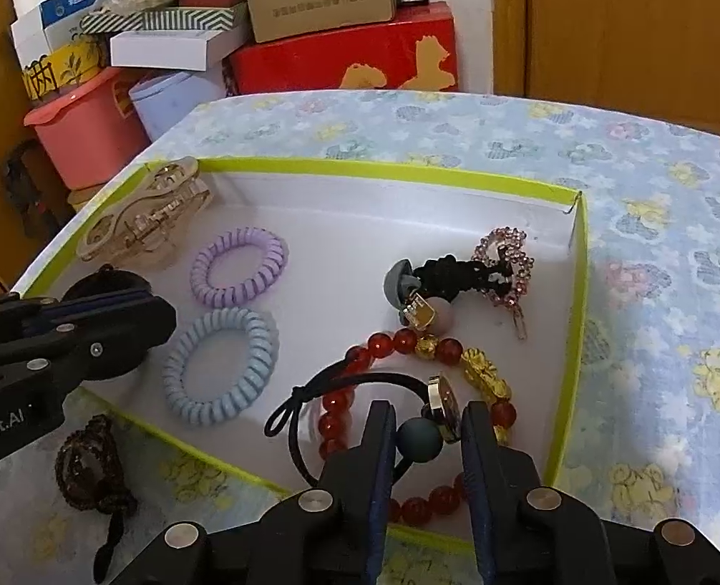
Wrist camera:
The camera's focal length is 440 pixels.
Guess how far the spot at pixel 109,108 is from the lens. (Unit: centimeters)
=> 68.3 centimeters
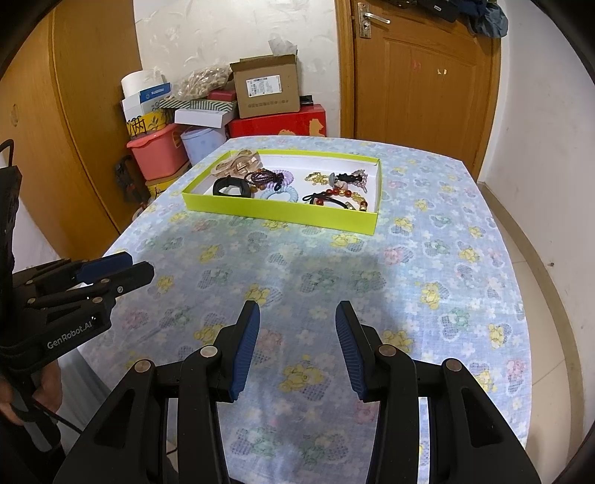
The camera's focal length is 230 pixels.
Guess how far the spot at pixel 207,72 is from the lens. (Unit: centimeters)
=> 59.2 centimeters
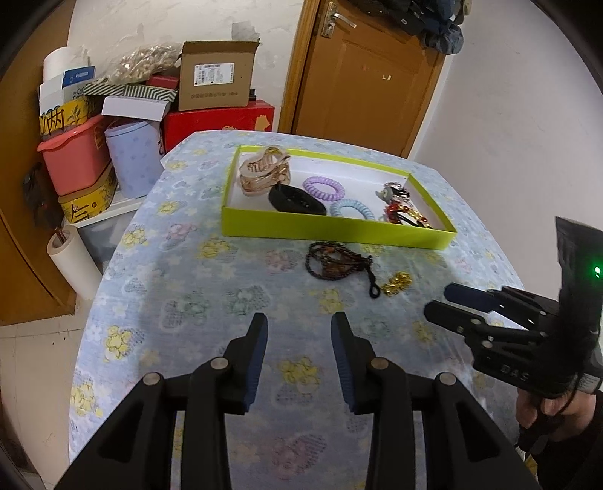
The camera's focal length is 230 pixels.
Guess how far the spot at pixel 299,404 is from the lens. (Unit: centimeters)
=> 12.6 centimeters
